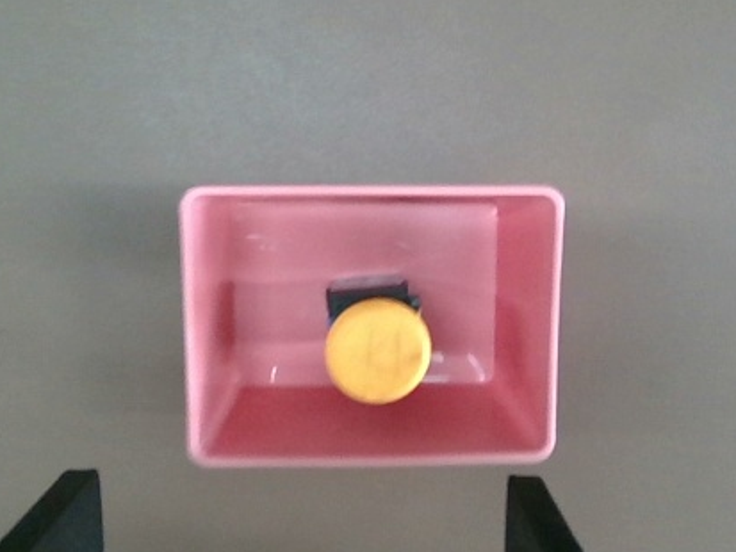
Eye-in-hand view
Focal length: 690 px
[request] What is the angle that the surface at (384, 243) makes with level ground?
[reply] around 1 deg
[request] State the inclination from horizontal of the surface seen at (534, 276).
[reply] around 84 deg
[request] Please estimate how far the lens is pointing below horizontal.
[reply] around 80 deg
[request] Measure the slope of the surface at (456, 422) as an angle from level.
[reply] around 85 deg
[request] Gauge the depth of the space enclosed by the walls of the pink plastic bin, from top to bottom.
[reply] around 7.1 centimeters
